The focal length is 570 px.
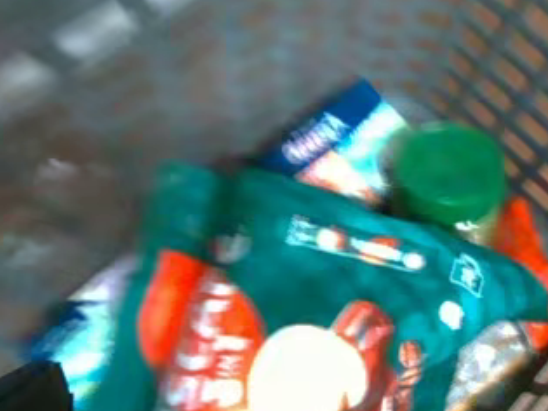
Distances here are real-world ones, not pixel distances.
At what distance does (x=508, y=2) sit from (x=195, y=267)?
0.739ft

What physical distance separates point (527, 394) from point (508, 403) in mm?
14

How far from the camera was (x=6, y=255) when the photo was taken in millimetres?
284

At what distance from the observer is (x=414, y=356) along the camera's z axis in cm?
24.7

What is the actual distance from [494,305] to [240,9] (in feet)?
0.619

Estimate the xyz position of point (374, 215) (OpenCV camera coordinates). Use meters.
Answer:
(0.051, 0.005, 0.277)

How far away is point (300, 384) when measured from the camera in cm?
23.8

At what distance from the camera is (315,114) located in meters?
0.370

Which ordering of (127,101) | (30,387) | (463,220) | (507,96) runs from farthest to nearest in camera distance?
1. (507,96)
2. (463,220)
3. (127,101)
4. (30,387)

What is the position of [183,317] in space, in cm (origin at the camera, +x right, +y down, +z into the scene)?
(-3.9, 4.9, 25.7)

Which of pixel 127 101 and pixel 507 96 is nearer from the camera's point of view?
pixel 127 101

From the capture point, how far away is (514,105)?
0.347m

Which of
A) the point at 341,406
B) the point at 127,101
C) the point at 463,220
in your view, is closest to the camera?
the point at 341,406

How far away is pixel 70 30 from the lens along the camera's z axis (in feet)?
0.719

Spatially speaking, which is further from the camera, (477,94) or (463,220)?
(477,94)

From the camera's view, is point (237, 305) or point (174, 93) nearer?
point (237, 305)

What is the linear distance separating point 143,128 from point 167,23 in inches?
2.31

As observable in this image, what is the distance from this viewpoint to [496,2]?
0.312 m

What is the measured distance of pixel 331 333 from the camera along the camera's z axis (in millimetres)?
244

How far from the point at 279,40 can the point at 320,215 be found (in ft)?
0.343

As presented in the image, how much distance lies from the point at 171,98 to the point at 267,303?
0.113 metres

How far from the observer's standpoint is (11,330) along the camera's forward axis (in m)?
0.319

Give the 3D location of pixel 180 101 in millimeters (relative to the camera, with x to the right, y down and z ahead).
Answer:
(-46, -53, 293)
